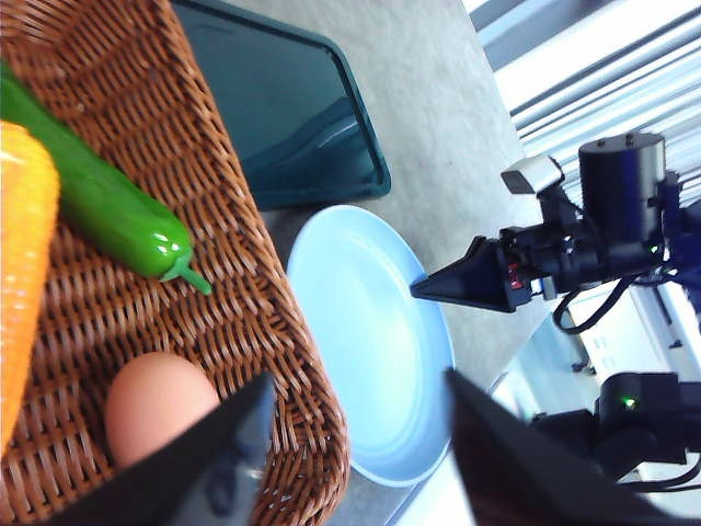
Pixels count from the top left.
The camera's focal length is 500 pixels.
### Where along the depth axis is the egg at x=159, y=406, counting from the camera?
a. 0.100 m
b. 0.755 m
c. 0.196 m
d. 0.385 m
c

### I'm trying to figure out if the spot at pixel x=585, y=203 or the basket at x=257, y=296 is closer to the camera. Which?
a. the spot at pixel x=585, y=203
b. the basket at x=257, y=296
b

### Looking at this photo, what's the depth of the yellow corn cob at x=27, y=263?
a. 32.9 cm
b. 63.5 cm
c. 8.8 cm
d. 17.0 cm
d

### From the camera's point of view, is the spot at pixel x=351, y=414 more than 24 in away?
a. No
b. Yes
a

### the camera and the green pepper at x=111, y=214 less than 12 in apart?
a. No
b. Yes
b

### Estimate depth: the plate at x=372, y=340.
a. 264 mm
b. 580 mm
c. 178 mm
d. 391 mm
d

